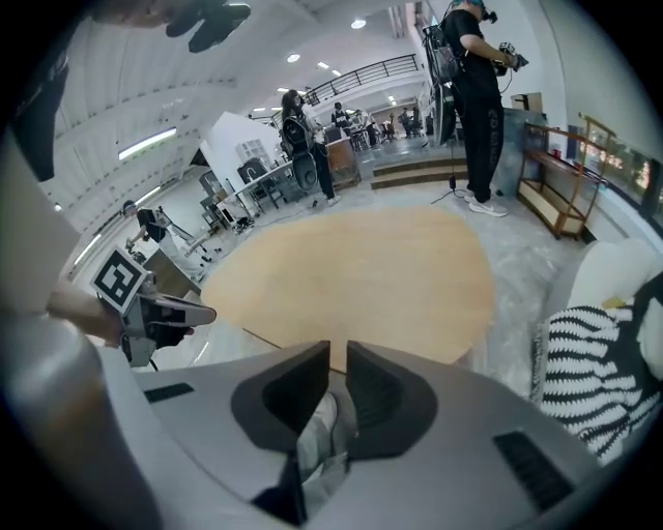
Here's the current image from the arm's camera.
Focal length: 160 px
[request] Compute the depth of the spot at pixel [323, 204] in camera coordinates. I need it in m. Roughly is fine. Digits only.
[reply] 2.22
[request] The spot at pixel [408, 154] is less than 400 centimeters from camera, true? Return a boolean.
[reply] True
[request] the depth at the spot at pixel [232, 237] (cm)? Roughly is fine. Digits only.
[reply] 303
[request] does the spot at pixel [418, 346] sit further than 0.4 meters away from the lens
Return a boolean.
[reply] False
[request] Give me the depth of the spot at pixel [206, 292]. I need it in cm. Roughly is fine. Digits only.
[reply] 52
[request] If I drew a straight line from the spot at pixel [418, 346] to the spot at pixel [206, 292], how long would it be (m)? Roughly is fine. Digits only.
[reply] 0.70
